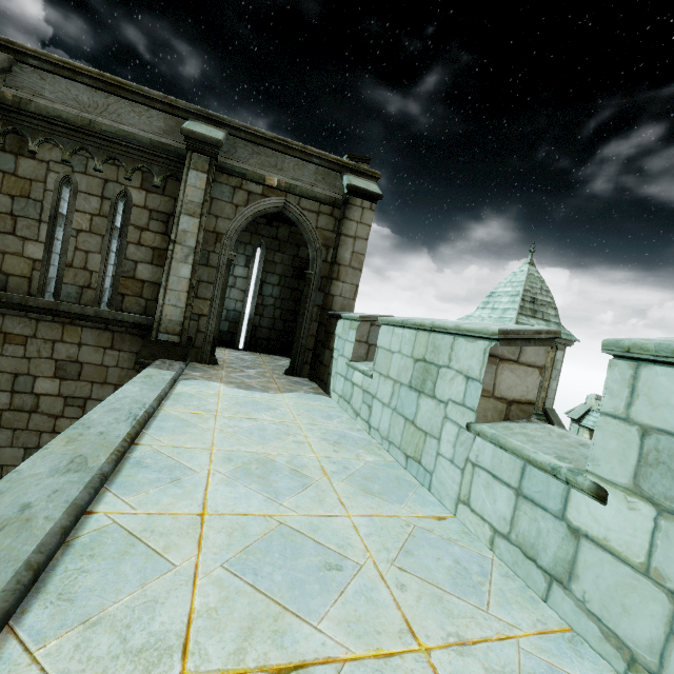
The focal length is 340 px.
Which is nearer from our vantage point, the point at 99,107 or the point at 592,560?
the point at 592,560

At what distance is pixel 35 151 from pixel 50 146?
0.26 m

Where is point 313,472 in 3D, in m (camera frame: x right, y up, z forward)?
(-0.23, -1.30, 3.23)

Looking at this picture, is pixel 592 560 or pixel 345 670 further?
pixel 592 560

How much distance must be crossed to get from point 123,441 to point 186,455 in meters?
0.53

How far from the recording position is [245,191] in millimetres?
7363

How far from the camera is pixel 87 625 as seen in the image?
141 cm

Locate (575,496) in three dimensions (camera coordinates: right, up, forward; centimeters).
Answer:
(144, -96, 203)

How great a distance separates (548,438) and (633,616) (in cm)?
111

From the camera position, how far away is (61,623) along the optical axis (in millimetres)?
1396

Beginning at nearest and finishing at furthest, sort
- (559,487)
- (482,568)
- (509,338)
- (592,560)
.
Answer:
(592,560) < (559,487) < (482,568) < (509,338)

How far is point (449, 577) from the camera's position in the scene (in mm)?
2133

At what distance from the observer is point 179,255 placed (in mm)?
6938

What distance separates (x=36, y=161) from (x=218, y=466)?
733 centimetres

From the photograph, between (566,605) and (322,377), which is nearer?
(566,605)

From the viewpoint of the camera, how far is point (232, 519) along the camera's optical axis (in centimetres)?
228

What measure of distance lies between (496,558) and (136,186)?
27.5ft

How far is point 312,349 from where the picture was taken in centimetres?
815

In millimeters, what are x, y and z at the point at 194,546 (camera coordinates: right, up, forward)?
(-837, -1226, 1977)

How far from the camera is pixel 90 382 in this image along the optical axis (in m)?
6.99

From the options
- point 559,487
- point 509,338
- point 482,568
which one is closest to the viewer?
point 559,487

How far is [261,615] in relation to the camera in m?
1.61

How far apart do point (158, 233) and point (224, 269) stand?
5.05ft
